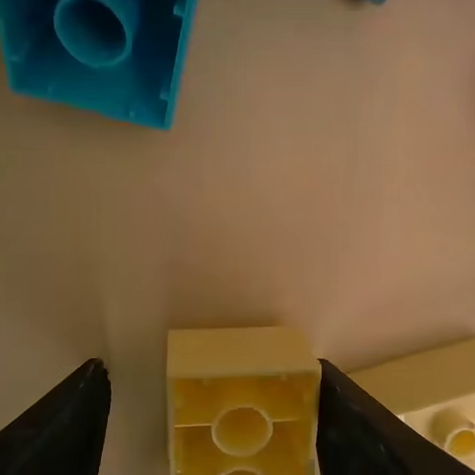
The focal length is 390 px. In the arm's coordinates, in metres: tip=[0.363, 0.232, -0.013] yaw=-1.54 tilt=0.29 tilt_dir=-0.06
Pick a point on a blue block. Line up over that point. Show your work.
Blue block: pixel (101, 65)
Going straight down, the gripper lands at: (206, 381)
Error right in the image ~ -0.019 m
Error up in the image ~ 0.070 m
Image right, in the arm's axes = (cos(yaw), sin(yaw)) = (cos(-1.54), sin(-1.54)) = (0.031, -1.000)
Image up, in the arm's axes = (-sin(yaw), cos(yaw)) = (1.000, 0.031)
Move = error right * image right + error up * image up = -0.019 * (0.031, -1.000) + 0.070 * (1.000, 0.031) = (0.069, 0.021) m
Target = tip + move = (0.363, 0.232) + (0.069, 0.021) = (0.432, 0.253) m
Length of the move = sqrt(0.069**2 + 0.021**2) = 0.072 m
Lined up to begin with (within 0.02 m)? 0.072 >= 0.02, so no
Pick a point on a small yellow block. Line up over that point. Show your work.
Small yellow block: pixel (239, 352)
Going straight down, the gripper lands at: (206, 381)
Error right in the image ~ 0.007 m
Error up in the image ~ 0.010 m
Image right, in the arm's axes = (cos(yaw), sin(yaw)) = (cos(-1.54), sin(-1.54)) = (0.031, -1.000)
Image up, in the arm's axes = (-sin(yaw), cos(yaw)) = (1.000, 0.031)
Move = error right * image right + error up * image up = 0.007 * (0.031, -1.000) + 0.010 * (1.000, 0.031) = (0.010, -0.007) m
Target = tip + move = (0.363, 0.232) + (0.010, -0.007) = (0.373, 0.225) m
Length of the move = sqrt(0.010**2 + (-0.007)**2) = 0.012 m
Lined up to begin with (within 0.02 m)? 0.012 < 0.02, so yes
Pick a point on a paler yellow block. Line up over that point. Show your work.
Paler yellow block: pixel (438, 377)
Going straight down, the gripper lands at: (206, 381)
Error right in the image ~ 0.060 m
Error up in the image ~ -0.001 m
Image right, in the arm's axes = (cos(yaw), sin(yaw)) = (cos(-1.54), sin(-1.54)) = (0.031, -1.000)
Image up, in the arm's axes = (-sin(yaw), cos(yaw)) = (1.000, 0.031)
Move = error right * image right + error up * image up = 0.060 * (0.031, -1.000) + (-0.001) * (1.000, 0.031) = (0.001, -0.060) m
Target = tip + move = (0.363, 0.232) + (0.001, -0.060) = (0.364, 0.172) m
Length of the move = sqrt(0.001**2 + (-0.060)**2) = 0.060 m
Lined up to begin with (within 0.02 m)? 0.060 >= 0.02, so no
